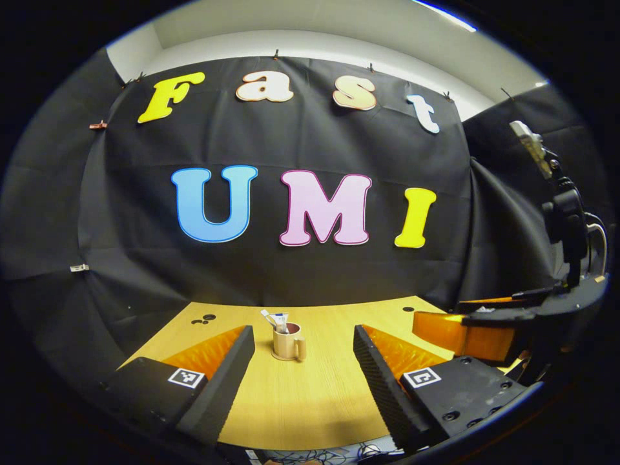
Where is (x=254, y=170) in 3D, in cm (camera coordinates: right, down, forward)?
(-20.7, -26.9, 73.3)

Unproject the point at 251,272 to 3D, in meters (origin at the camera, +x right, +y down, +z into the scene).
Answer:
(-0.238, 0.183, 0.806)

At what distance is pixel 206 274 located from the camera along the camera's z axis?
769mm

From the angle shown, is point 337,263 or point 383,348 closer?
point 383,348

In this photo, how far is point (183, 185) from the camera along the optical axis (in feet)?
2.236

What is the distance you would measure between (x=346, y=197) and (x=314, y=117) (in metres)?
0.412

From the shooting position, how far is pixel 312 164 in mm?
774

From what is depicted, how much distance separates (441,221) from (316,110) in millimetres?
823

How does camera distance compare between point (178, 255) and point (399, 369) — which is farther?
point (178, 255)

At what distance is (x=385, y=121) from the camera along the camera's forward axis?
2.565 ft

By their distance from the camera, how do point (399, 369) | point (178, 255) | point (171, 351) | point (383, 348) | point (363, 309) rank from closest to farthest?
1. point (399, 369)
2. point (383, 348)
3. point (171, 351)
4. point (178, 255)
5. point (363, 309)

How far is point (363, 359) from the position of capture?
110 mm

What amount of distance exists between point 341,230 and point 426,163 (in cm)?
57.1

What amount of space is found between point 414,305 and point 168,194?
4.002 ft

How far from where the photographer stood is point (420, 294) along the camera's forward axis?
94.4 centimetres

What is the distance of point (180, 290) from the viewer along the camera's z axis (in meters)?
0.748

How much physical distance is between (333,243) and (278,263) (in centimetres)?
23.9

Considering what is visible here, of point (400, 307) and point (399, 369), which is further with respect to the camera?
point (400, 307)

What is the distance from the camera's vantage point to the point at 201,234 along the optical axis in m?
0.715

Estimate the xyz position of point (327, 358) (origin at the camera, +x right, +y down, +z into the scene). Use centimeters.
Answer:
(5.2, 41.4, 49.7)

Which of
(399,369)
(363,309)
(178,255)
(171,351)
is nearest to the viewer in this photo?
(399,369)

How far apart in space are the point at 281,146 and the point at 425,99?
906 mm

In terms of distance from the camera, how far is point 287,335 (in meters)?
0.462
